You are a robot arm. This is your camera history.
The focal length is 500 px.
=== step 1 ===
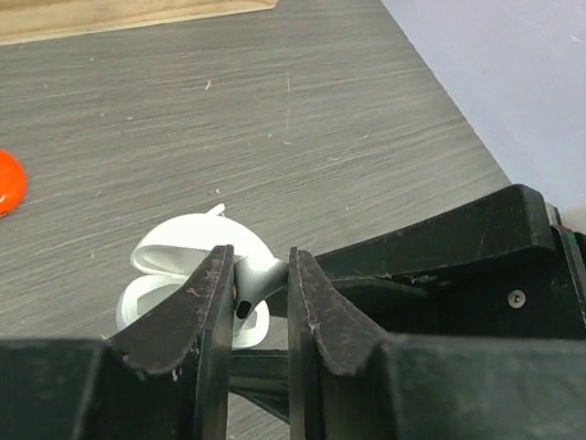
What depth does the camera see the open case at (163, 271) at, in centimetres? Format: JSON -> {"result_cm": 15.8}
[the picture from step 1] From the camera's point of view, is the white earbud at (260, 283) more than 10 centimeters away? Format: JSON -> {"result": true}
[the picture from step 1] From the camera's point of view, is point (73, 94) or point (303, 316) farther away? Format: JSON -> {"result": "point (73, 94)"}
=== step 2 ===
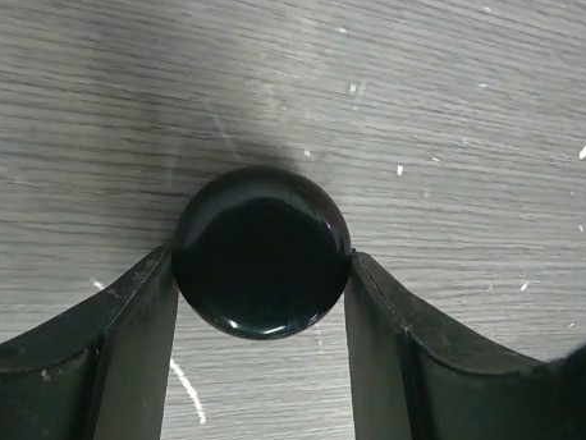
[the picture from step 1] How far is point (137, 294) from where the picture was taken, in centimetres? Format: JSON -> {"result_cm": 15.4}
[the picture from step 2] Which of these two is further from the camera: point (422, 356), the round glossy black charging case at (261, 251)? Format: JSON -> {"result": "round glossy black charging case at (261, 251)"}
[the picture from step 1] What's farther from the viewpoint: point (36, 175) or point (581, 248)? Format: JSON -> {"result": "point (36, 175)"}
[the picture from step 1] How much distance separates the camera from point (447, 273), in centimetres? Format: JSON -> {"result_cm": 16.5}
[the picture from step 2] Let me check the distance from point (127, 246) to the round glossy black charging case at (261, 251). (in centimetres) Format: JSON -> {"result_cm": 4.2}
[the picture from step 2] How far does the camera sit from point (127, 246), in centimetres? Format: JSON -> {"result_cm": 14.3}
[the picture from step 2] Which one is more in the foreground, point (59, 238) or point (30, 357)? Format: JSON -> {"result": "point (30, 357)"}
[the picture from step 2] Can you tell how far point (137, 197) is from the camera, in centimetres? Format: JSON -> {"result_cm": 13.7}
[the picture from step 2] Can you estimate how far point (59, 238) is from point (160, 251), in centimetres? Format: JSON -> {"result_cm": 2.8}
